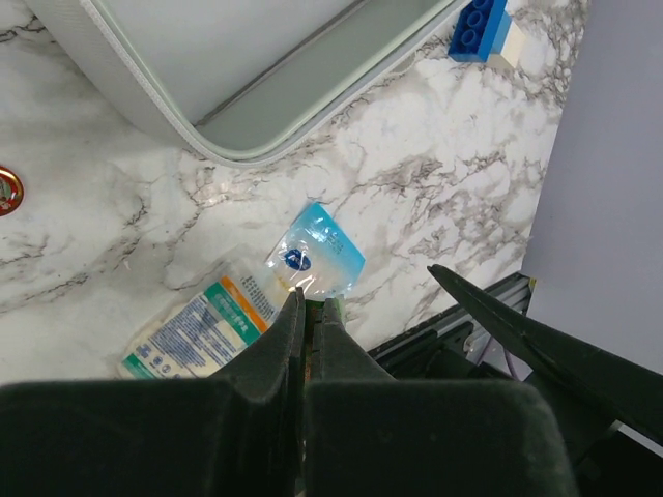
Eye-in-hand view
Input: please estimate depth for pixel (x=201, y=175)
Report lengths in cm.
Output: Depth: 26.2 centimeters.
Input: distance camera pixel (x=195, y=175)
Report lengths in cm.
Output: Roughly 25.9 centimeters from the viewpoint.
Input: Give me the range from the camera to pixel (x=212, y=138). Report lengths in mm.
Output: Its depth is about 218 millimeters.
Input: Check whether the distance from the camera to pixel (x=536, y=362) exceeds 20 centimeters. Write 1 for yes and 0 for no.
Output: 0
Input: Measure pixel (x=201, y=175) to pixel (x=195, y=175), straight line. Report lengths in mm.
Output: My estimate is 4 millimeters.
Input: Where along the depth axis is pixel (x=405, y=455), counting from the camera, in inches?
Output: I'd say 1.2 inches.
